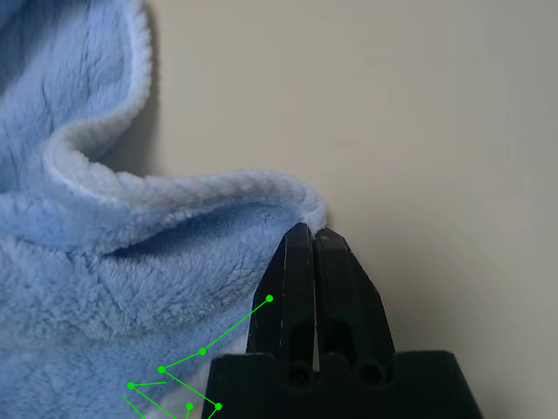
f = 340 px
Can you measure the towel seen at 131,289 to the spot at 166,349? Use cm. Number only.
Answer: 2.6
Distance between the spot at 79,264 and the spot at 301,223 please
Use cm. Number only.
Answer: 7.5
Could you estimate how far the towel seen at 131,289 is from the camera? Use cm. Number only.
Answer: 11.1
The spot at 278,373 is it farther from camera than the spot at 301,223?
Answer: nope
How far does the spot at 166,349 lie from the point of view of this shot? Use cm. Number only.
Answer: 12.0
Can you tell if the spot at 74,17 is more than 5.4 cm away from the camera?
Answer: yep
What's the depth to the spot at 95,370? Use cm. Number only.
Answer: 11.1
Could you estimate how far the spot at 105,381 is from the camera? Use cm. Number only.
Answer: 11.2
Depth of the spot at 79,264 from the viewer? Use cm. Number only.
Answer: 10.6
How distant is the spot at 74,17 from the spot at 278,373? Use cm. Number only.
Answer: 14.6
